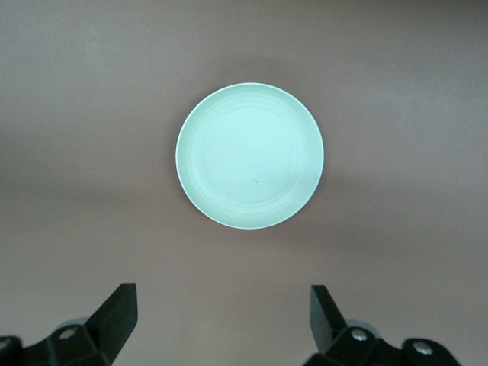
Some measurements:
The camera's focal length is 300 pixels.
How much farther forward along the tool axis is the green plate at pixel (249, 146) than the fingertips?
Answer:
Still 30.3 centimetres.
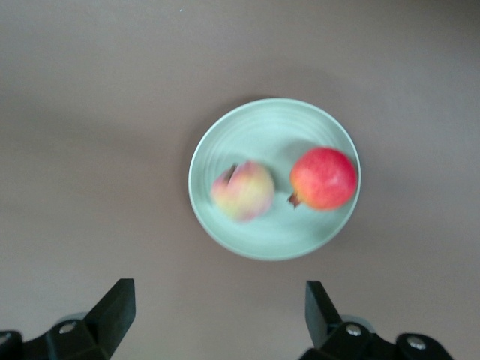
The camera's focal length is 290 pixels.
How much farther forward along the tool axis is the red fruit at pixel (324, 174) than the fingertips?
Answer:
Still 17.7 centimetres.
